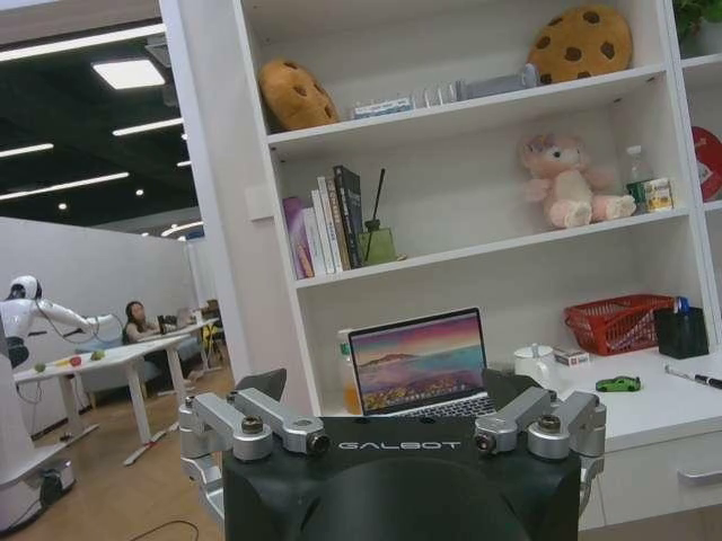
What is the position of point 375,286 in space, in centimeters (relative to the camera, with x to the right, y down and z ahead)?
(3.2, 2.9, 129.0)

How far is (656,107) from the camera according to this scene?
3.618ft

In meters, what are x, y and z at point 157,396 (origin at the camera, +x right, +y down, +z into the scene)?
(-2.311, 1.338, 4.932)

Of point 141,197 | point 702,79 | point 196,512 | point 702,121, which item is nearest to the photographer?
point 702,79

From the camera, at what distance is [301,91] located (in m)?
1.051

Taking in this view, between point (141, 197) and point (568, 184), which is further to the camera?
point (141, 197)

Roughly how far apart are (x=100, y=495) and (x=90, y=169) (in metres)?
4.397

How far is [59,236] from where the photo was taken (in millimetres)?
4731

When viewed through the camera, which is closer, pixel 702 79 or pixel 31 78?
pixel 702 79

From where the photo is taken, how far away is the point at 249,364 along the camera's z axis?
1292 mm

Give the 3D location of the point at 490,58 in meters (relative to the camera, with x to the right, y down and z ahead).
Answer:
(0.362, -0.629, 1.266)

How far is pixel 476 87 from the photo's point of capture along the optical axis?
43.16 inches

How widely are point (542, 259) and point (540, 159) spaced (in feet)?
0.946

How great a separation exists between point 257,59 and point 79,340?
146.50 inches

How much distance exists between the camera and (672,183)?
3.595 ft

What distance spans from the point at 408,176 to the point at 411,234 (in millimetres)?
169

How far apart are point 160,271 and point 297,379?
4993 mm

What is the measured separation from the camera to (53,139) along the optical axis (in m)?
5.204

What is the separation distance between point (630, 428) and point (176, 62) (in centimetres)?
140.3

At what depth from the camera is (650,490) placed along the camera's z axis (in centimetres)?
74.2

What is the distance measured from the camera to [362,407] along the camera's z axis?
1.009 m

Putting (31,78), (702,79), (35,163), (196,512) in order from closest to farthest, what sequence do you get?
(702,79)
(196,512)
(31,78)
(35,163)

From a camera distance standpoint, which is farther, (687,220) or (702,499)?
(687,220)
